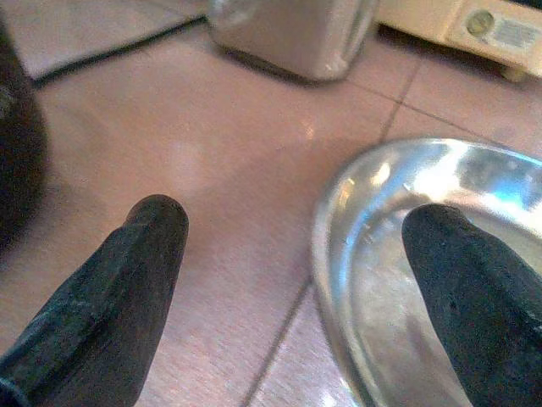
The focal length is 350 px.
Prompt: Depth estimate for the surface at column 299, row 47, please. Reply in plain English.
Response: The camera is 8.9 inches from the surface at column 299, row 47.

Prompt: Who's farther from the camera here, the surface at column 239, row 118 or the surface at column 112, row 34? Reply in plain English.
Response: I'd go with the surface at column 112, row 34.

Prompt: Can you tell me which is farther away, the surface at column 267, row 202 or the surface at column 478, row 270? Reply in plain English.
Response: It would be the surface at column 267, row 202.

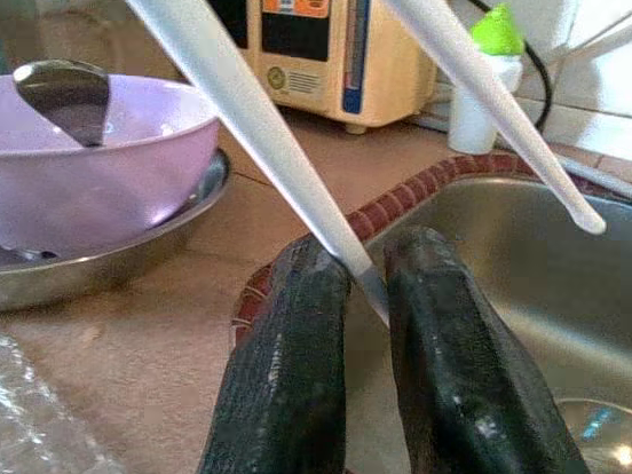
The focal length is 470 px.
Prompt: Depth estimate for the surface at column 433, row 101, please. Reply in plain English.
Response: The camera is 18.7 inches from the surface at column 433, row 101.

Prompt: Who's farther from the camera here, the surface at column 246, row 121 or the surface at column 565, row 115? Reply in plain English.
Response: I'd go with the surface at column 565, row 115.

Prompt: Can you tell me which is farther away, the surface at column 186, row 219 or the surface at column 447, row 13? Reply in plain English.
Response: It would be the surface at column 186, row 219.

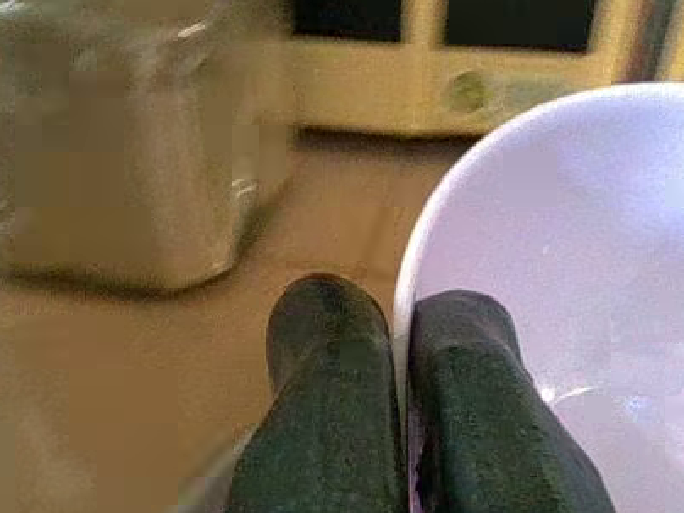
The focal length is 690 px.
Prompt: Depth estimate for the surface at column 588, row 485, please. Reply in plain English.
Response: The camera is 2.4 inches from the surface at column 588, row 485.

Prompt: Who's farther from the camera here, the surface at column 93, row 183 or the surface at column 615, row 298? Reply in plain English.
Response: I'd go with the surface at column 93, row 183.

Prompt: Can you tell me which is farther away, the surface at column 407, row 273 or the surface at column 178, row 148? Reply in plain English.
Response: It would be the surface at column 178, row 148.

